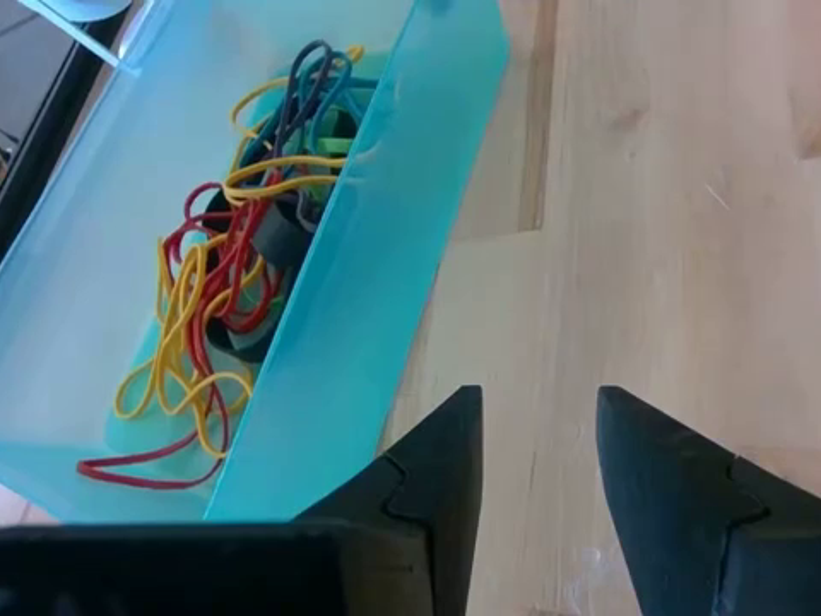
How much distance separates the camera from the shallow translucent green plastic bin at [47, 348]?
~12.7 inches.
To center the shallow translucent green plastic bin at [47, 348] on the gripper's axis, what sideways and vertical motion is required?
10.7 inches left; 2.9 inches down.
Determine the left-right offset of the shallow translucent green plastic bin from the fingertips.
10.7 inches left.
